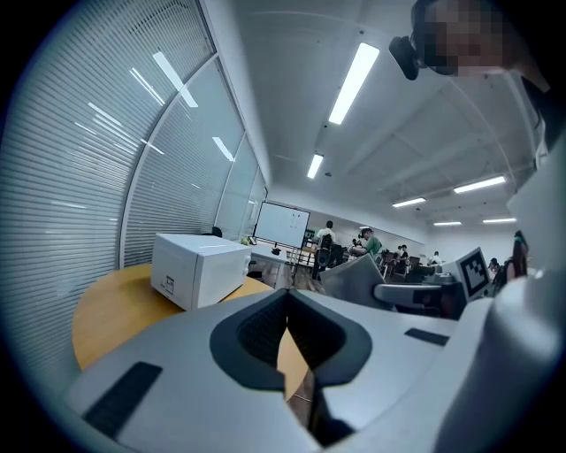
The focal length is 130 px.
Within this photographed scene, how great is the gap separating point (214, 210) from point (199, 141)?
2.617ft

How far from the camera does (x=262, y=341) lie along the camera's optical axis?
0.224ft

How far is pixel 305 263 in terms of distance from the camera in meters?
4.619

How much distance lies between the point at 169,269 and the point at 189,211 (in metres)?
0.828

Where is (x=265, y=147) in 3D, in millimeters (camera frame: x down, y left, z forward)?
(-1759, 407, 2715)

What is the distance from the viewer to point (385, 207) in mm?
4444

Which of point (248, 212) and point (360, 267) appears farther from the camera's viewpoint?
point (248, 212)

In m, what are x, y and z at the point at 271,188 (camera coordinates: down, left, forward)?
(-1.325, 0.451, 4.535)

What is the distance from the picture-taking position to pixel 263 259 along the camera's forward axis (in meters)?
1.824

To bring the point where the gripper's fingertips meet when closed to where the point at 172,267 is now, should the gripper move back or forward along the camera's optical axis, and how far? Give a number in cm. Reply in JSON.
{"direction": "forward", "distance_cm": 29.0}

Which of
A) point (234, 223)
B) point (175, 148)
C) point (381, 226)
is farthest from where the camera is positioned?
point (381, 226)

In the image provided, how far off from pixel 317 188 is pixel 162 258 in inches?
183.63

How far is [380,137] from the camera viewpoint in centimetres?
228.4

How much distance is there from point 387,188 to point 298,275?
434.2cm

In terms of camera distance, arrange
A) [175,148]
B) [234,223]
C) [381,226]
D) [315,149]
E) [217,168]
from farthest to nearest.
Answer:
[381,226], [315,149], [234,223], [217,168], [175,148]

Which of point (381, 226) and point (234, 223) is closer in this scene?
point (234, 223)

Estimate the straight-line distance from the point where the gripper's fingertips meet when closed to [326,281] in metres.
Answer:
0.137

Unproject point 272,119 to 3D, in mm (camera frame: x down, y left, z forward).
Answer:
(-2366, 249, 2511)

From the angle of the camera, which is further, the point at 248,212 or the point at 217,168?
the point at 248,212

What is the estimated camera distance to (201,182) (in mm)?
1113

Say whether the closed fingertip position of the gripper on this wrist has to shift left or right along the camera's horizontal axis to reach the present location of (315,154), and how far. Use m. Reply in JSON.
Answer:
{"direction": "right", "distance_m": 0.655}

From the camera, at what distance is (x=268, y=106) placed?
201.1cm

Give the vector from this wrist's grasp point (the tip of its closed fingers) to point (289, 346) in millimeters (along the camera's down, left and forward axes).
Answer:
(394, -13, 286)

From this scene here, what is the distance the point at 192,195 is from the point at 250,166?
1496 millimetres

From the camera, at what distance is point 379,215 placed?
447.2 cm

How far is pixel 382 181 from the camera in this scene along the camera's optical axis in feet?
12.427

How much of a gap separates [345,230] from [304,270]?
204.6cm
